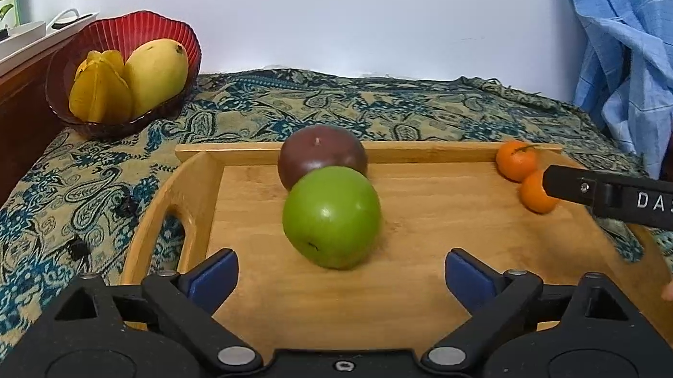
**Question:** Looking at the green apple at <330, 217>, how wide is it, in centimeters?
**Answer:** 5.4 cm.

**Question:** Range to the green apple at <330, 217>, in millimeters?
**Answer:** 187 mm.

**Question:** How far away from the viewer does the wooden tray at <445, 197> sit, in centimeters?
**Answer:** 27.9 cm.

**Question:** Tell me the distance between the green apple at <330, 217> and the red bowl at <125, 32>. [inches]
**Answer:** 18.2 in.

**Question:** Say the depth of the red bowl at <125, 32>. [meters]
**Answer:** 0.436 m.

